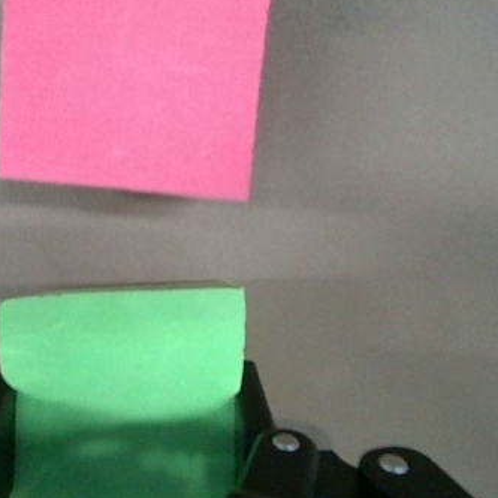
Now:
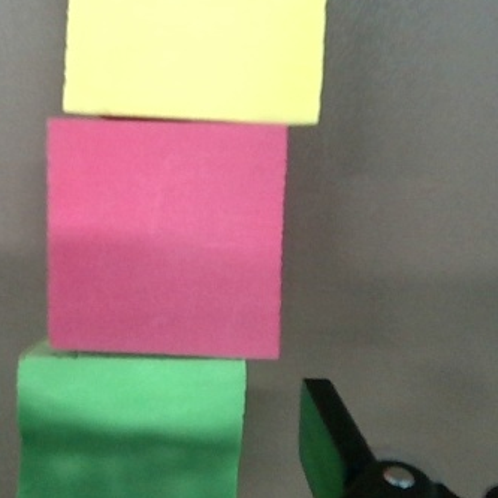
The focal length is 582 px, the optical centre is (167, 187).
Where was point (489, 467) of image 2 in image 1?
out of view
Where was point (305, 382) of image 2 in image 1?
on the gripper
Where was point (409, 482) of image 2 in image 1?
on the gripper
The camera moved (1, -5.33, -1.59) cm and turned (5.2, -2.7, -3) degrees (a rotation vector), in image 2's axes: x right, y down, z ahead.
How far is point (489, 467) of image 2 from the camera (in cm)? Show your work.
In image 1: out of view, so can't triangulate
Estimated depth ≈ 20.0 cm
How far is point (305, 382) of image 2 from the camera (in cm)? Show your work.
In image 1: it moves with the camera, so can't triangulate
Estimated depth ≈ 14.6 cm
